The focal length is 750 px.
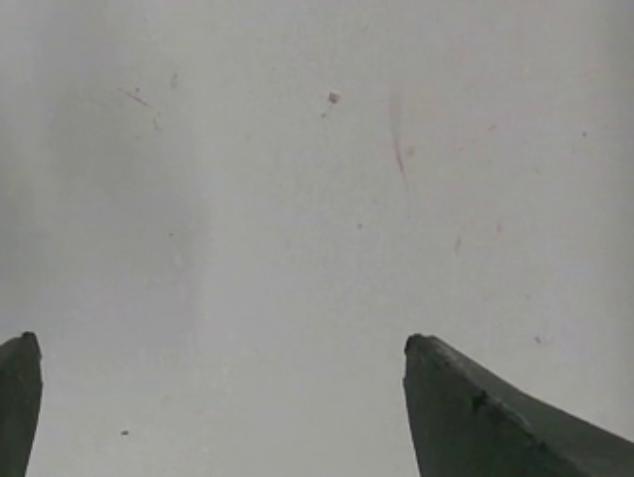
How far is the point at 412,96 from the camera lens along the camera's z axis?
0.917ft

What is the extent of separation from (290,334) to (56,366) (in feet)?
0.271

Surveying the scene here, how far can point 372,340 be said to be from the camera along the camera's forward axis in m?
0.285

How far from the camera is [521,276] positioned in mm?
321

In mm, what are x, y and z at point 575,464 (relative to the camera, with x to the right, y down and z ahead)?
(29, 25, 87)

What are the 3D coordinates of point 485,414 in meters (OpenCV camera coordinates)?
(0.023, 0.025, 0.106)

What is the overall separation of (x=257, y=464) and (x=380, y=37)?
0.515 feet

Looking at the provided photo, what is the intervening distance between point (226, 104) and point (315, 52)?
1.46 inches

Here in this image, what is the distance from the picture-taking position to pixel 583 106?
0.327m

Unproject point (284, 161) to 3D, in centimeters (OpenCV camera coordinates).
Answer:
(-1.1, -2.6, 25.4)

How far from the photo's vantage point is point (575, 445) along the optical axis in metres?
0.093

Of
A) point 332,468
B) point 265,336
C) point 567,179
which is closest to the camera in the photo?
point 265,336

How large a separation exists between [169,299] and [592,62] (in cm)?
20.6

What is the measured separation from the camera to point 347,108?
0.870 feet

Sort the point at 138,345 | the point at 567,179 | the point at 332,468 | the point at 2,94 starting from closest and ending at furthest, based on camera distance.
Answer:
the point at 2,94, the point at 138,345, the point at 332,468, the point at 567,179

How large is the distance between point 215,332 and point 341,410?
0.063 metres

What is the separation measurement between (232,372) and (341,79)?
4.23 inches

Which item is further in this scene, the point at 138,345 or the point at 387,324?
the point at 387,324

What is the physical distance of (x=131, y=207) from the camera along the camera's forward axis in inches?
8.96

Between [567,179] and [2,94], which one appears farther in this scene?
[567,179]

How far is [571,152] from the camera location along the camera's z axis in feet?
1.073

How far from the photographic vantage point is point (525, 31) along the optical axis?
0.304 metres

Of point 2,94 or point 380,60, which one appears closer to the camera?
point 2,94
